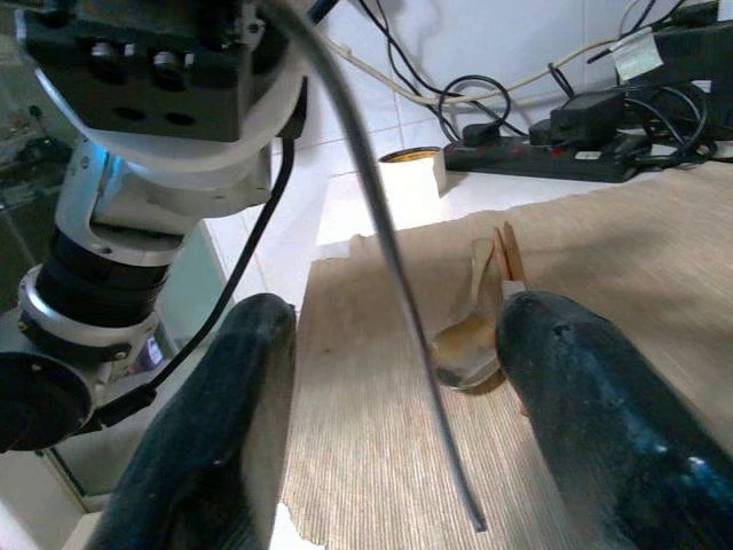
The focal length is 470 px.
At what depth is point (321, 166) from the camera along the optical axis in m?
0.753

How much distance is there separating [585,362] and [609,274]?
0.259 metres

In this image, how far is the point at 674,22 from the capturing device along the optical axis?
518 millimetres

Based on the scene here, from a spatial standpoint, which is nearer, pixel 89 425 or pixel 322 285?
pixel 89 425

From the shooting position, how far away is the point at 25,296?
22.9 centimetres

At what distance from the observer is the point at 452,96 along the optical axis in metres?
0.668

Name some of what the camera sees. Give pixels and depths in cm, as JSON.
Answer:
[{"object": "pale wooden spoon", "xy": [463, 339], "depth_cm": 25.8}]

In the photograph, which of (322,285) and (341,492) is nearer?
(341,492)

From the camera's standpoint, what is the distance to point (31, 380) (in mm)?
235

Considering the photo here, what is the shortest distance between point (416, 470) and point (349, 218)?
0.381 metres

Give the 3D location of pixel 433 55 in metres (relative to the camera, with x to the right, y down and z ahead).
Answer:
(0.093, -0.305, 0.647)

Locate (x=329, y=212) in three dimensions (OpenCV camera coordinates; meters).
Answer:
(-0.049, -0.073, 0.578)

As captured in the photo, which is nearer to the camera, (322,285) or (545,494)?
(545,494)

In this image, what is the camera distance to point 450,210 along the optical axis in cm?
48.6

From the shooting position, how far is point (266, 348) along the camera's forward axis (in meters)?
0.073

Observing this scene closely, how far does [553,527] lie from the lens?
0.154 metres

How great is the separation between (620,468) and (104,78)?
11.1 cm

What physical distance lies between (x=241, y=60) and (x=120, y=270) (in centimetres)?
16.3
